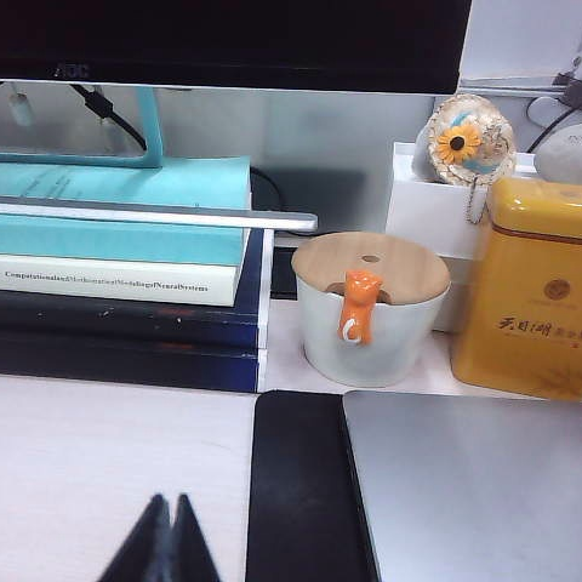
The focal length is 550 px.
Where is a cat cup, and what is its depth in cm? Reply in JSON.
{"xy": [366, 309], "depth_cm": 32.3}
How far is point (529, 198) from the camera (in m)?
0.335
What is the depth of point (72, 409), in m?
0.350
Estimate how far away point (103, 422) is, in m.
0.341
